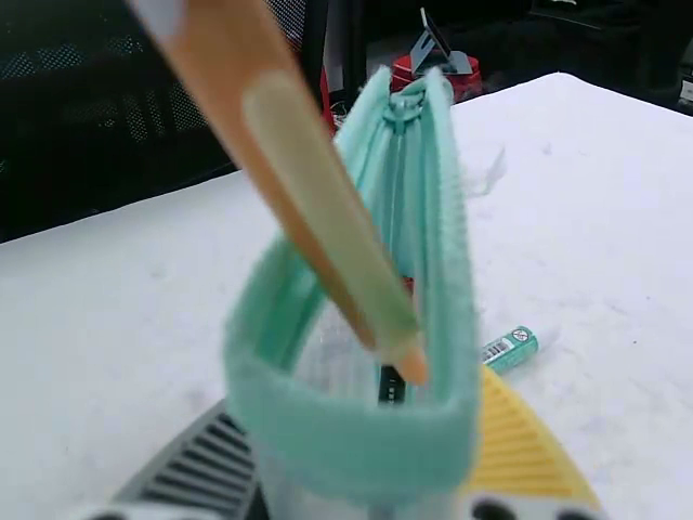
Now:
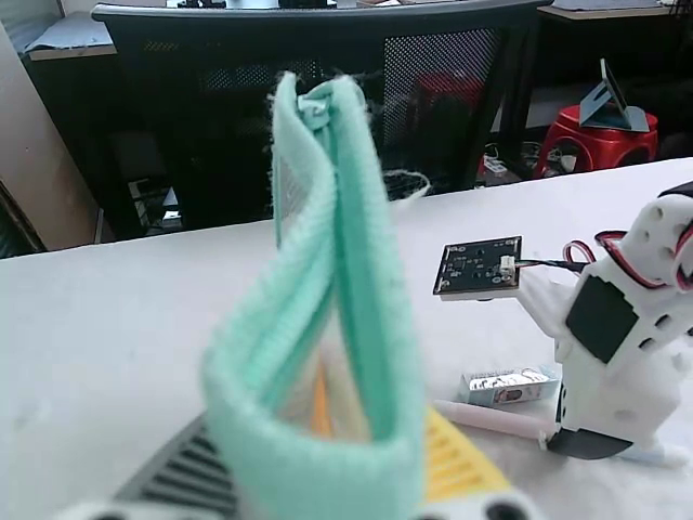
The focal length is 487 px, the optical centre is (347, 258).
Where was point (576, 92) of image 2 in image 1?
[405, 43]
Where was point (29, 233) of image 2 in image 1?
out of view
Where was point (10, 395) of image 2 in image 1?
out of view
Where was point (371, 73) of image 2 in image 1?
hidden
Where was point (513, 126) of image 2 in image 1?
[355, 82]
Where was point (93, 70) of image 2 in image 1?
out of view
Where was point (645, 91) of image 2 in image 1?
[464, 35]
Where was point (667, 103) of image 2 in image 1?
[484, 44]
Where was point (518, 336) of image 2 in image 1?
hidden
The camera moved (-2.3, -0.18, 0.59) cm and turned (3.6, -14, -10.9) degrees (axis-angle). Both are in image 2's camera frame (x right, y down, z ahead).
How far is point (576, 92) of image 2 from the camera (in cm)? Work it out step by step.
Same point in image 1: (405, 43)
Lens distortion: small
Without the rotation = (405, 43) rotated by (-3.6, 14, 10.9) degrees = (568, 92)
Shift in x = 568 - 576 = -8 px, too small to triangulate
Estimated depth ≈ 202.4 cm
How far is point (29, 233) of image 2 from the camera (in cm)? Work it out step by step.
Same point in image 1: out of view, so can't triangulate
Estimated depth ≈ 95.9 cm
